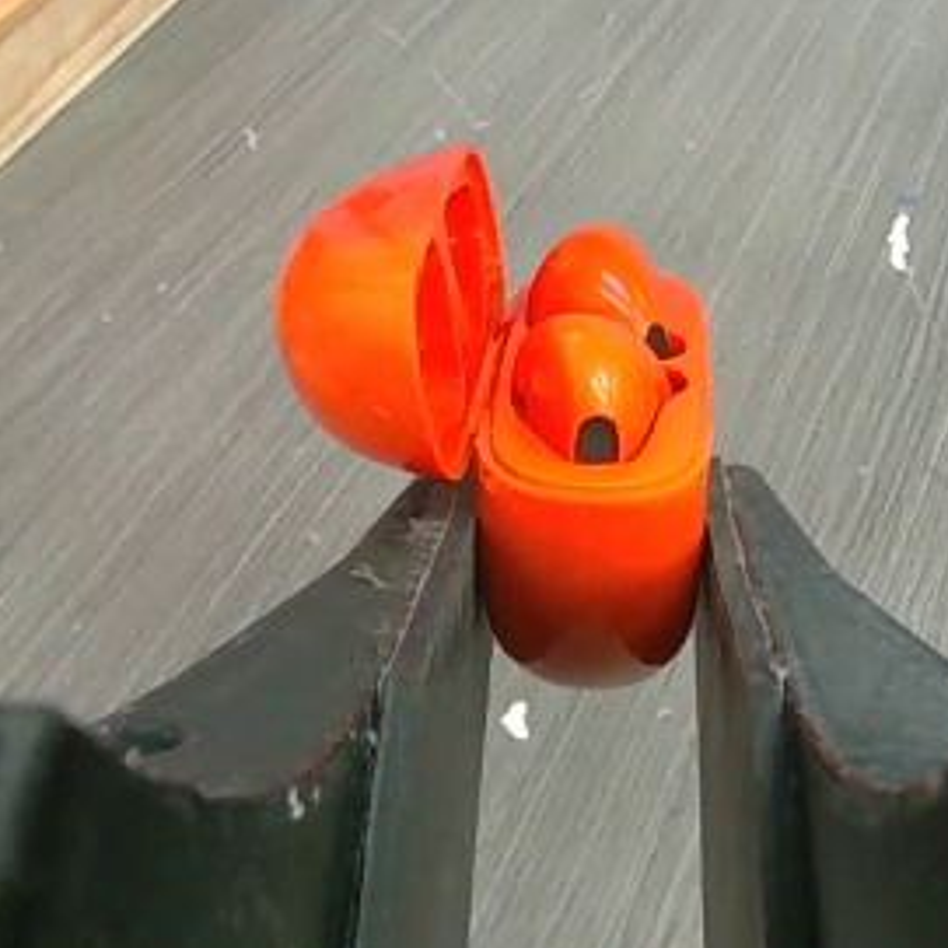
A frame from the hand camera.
The orange earbud at pixel <589, 390> — how wide is it in reality? (in centimeters)
Around 1.3 cm across.
Looking at this photo, what's the depth of the orange charging case at pixel <397, 320>? (in centimeters)
About 11.1 cm from the camera.
